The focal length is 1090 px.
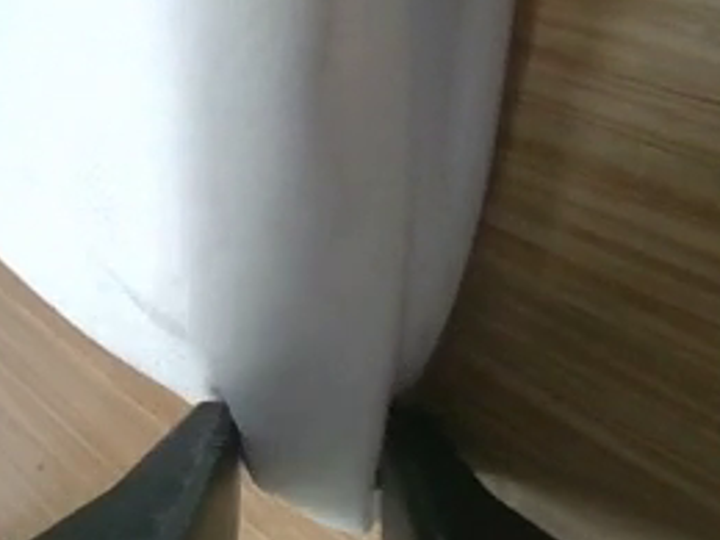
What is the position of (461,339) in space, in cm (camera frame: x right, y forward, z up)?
(1.2, 13.1, -0.8)

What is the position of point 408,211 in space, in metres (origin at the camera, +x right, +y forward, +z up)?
(0.005, 0.114, 0.006)

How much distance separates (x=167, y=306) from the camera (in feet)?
0.481

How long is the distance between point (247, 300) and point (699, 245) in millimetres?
55

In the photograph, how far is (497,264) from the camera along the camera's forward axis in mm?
119

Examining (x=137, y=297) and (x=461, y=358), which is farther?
(x=137, y=297)

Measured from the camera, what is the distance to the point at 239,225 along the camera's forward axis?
0.403 ft

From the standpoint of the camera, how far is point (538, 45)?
9.9 centimetres

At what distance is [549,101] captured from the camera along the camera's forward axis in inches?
3.99

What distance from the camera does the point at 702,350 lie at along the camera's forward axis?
0.101m

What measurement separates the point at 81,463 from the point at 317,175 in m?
0.223

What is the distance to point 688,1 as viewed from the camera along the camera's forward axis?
8.5cm

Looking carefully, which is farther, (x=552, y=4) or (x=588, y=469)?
(x=588, y=469)

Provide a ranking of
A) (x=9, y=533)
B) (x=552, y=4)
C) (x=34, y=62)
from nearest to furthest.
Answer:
(x=552, y=4) < (x=34, y=62) < (x=9, y=533)

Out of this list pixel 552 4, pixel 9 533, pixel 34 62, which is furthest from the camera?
pixel 9 533

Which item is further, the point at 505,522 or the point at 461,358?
the point at 461,358

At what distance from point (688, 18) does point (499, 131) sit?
2.6cm

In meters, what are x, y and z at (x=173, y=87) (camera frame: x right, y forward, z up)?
(-0.021, 0.120, 0.020)

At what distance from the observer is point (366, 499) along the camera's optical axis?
5.74 inches

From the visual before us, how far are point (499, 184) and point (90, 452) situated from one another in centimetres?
21.4

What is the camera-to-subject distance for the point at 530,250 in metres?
0.114

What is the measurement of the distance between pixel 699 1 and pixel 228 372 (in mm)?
78

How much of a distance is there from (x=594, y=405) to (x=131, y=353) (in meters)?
0.077
